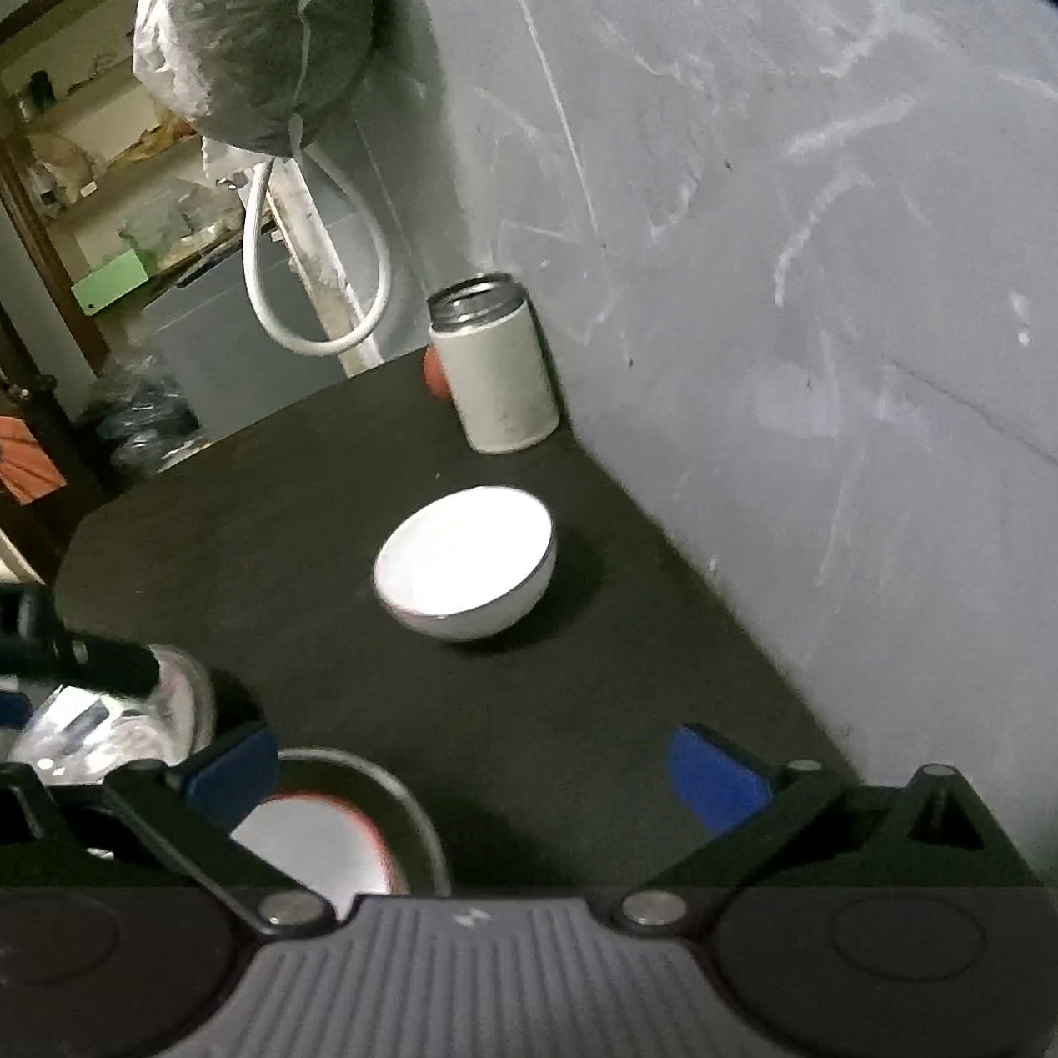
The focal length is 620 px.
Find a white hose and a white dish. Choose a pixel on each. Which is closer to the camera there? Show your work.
White hose: pixel (329, 167), depth ~ 56.3 cm
White dish: pixel (468, 566), depth ~ 28.1 cm
Comparison: 28.1 < 56.3
Answer: white dish
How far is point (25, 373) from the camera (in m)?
1.212
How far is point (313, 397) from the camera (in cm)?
60.8
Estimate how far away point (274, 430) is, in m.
0.577
